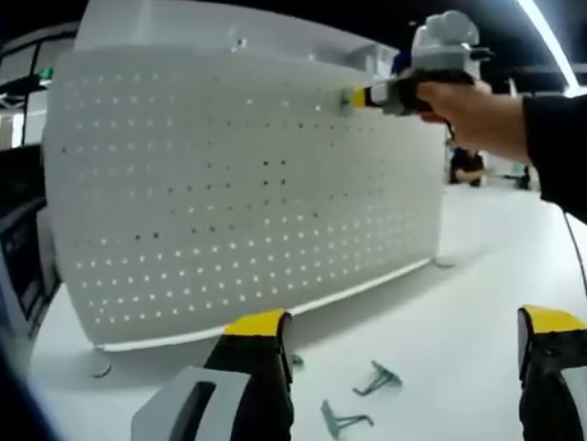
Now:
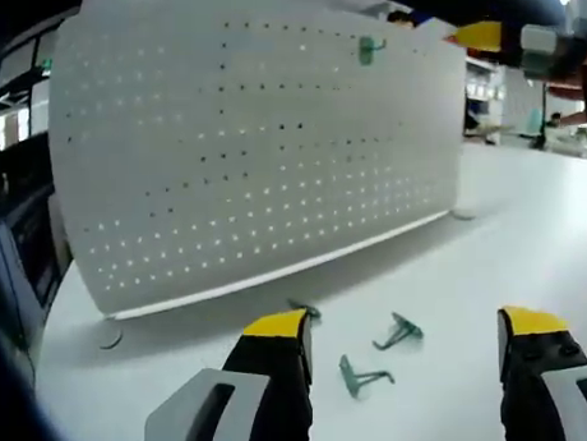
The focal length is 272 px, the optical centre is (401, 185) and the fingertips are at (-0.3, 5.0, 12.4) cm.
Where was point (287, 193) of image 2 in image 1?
[271, 246]
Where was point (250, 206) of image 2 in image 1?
[236, 256]
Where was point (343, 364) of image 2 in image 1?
[325, 408]
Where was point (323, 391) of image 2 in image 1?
[306, 432]
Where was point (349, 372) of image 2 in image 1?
[330, 416]
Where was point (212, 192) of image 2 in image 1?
[199, 241]
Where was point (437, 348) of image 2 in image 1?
[417, 392]
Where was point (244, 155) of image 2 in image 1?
[230, 208]
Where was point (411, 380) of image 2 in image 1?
[392, 422]
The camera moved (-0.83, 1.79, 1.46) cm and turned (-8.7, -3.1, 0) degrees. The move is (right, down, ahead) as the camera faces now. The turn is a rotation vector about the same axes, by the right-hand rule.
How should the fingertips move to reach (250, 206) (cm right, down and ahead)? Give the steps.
Same point in image 1: (236, 256)
Lens distortion: too large to triangulate
Estimated depth ≈ 30.0 cm
Right of the camera ≈ -18.7 cm
Down from the camera ≈ 2.5 cm
Offset = (right, down, depth) - fingertips = (-18.7, 2.5, 30.0) - (-0.3, 5.0, 12.4) = (-18.4, -2.5, 17.6) cm
Would closing now pinch that exact spot? no
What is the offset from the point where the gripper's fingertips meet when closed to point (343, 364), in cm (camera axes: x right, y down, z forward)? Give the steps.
Same point in image 1: (325, 408)
Lens distortion: too large to triangulate
Estimated depth ≈ 20.0 cm
Right of the camera ≈ -5.1 cm
Down from the camera ≈ 15.9 cm
Offset = (right, down, depth) - fingertips = (-5.1, 15.9, 20.0) - (-0.3, 5.0, 12.4) = (-4.8, 10.9, 7.6) cm
Would closing now pinch that exact spot? no
